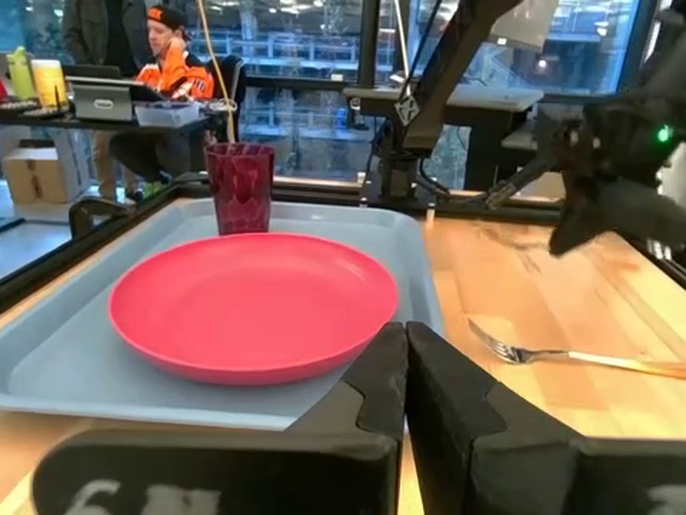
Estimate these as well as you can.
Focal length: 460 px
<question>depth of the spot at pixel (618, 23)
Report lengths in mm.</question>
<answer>3095 mm</answer>
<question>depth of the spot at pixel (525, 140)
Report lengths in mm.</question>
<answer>1152 mm</answer>
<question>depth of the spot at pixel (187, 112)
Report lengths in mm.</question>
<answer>2113 mm</answer>
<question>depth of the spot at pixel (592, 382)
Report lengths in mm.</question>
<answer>385 mm</answer>
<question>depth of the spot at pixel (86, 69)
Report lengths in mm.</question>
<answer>2088 mm</answer>
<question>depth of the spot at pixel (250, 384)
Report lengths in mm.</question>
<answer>337 mm</answer>
